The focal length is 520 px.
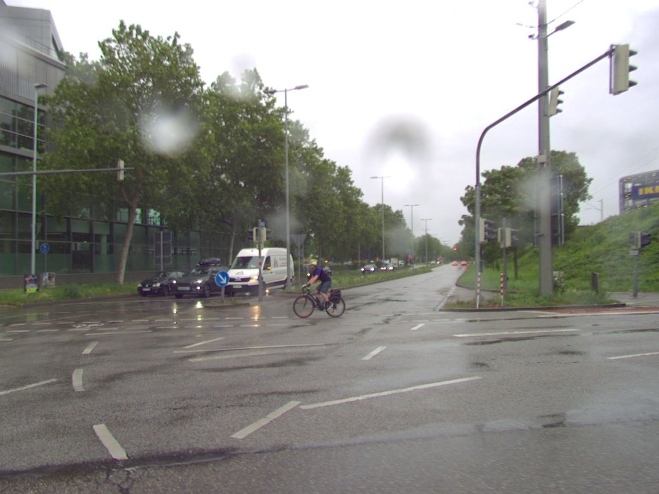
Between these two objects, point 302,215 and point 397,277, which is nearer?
point 302,215

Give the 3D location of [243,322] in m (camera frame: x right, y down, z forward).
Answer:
(-2.40, 2.07, 14.36)

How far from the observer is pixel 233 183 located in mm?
43434

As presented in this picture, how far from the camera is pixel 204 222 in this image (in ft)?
170

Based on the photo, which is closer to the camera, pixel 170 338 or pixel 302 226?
pixel 170 338

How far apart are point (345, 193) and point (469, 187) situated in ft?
103

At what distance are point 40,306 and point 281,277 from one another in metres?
12.6

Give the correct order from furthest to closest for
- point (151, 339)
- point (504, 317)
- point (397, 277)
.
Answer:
point (397, 277) > point (504, 317) > point (151, 339)

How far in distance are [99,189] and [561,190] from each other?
23588 millimetres

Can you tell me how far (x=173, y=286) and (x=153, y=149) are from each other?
24.8 feet

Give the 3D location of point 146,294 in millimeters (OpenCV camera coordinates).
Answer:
(-10444, 2620, 28738)

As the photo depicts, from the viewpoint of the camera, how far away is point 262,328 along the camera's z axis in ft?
43.7

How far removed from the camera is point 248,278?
86.3 ft

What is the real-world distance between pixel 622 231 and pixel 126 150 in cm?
3760

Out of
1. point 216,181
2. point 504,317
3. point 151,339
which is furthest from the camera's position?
point 216,181

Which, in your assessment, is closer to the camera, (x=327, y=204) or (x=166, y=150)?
(x=166, y=150)

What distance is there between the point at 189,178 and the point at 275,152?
39.1ft

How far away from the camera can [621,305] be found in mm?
20378

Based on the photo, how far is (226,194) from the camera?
4171 cm

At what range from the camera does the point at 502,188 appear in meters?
40.6

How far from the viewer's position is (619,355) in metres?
9.25

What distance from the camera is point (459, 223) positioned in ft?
140

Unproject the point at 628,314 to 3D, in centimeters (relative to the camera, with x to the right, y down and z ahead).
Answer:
(899, 200, 1703)
